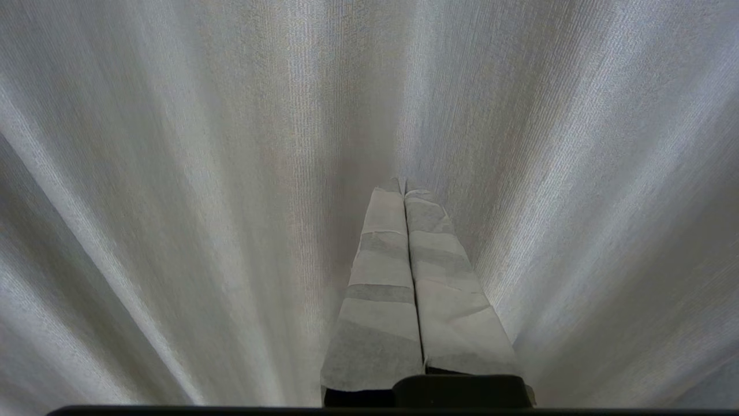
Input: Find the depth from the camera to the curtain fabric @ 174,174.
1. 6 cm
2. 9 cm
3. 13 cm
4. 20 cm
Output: 4.
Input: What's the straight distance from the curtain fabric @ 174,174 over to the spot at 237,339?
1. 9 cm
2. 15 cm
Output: 2.
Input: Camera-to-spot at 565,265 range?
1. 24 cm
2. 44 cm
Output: 1.
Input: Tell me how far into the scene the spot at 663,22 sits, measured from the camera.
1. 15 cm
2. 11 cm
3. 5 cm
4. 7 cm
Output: 1.
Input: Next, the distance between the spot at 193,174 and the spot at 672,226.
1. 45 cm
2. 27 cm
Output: 2.
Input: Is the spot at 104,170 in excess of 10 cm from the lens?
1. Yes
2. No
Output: 1.
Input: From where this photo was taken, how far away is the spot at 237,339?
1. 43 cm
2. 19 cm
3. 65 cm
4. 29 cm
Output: 4.
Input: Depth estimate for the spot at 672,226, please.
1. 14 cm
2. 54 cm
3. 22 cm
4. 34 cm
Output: 3.
